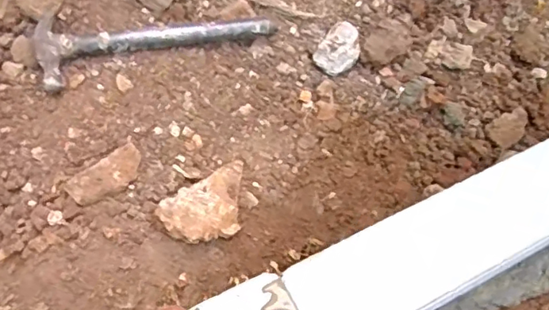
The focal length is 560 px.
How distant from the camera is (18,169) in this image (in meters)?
0.654

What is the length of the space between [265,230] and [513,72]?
22.03 inches

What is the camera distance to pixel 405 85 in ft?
2.824

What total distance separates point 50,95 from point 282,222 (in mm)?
329

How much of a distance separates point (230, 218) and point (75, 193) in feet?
0.583

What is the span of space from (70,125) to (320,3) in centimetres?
40.8

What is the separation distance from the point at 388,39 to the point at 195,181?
1.174ft

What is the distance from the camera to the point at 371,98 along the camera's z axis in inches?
32.57

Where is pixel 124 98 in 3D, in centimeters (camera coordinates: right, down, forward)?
(-18.7, -7.0, 70.0)

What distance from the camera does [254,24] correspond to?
74.9 cm

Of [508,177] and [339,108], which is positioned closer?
[508,177]

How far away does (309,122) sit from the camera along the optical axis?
0.759 m

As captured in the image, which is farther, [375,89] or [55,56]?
[375,89]

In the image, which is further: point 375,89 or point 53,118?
point 375,89

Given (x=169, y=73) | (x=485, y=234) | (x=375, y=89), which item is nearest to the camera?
(x=485, y=234)

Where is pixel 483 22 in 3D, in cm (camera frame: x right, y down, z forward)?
(34.9, -22.0, 93.7)

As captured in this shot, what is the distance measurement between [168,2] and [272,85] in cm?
18.1

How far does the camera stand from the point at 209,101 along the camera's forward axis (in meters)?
0.731

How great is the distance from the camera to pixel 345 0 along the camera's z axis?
86.2cm

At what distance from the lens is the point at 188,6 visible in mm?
781

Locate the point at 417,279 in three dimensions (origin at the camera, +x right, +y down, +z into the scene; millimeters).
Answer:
(158, 137, 620)

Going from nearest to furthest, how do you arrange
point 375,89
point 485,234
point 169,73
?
point 485,234
point 169,73
point 375,89

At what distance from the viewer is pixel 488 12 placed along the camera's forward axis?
37.48 inches
